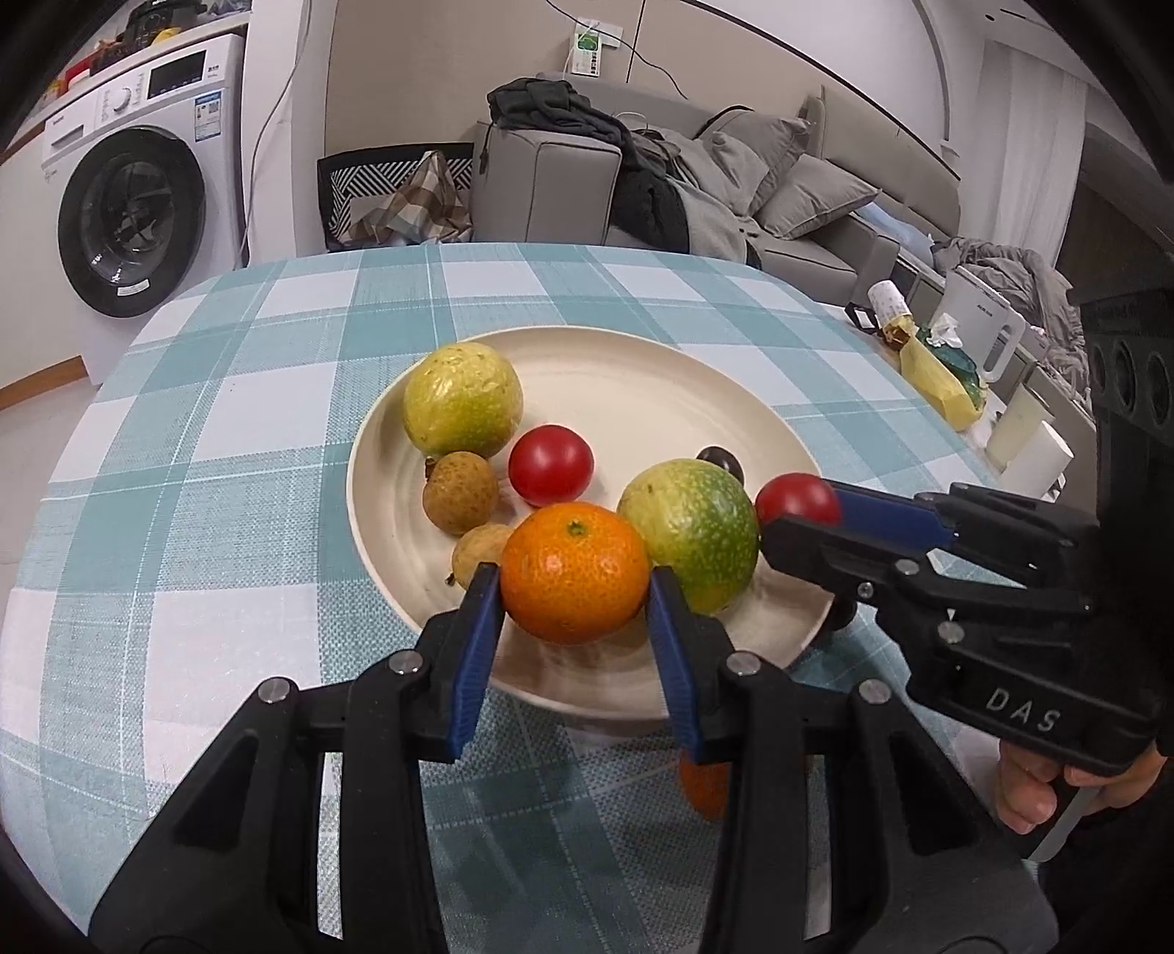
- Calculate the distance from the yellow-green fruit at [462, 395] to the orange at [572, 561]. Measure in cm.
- Around 8.0 cm
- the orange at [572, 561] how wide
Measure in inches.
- Around 1.5 in
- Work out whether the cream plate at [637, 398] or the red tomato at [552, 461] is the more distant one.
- The cream plate
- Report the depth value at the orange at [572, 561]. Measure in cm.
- Around 10.4 cm
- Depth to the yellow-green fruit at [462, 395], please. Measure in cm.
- Around 15.5 cm
